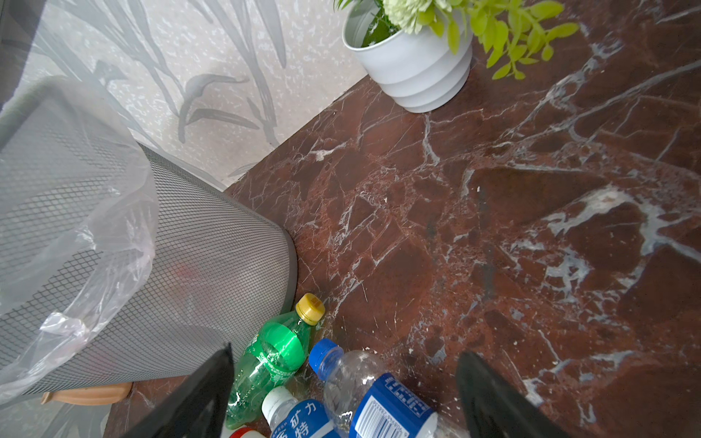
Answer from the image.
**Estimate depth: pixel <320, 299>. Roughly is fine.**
0.29 m

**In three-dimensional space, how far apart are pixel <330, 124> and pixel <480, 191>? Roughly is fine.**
0.28 m

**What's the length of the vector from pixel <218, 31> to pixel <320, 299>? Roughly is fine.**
0.40 m

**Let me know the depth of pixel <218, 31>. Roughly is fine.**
0.38 m

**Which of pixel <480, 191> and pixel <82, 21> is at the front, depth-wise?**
Pixel <480, 191>

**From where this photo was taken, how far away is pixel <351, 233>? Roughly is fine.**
0.32 m

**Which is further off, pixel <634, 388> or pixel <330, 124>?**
Pixel <330, 124>

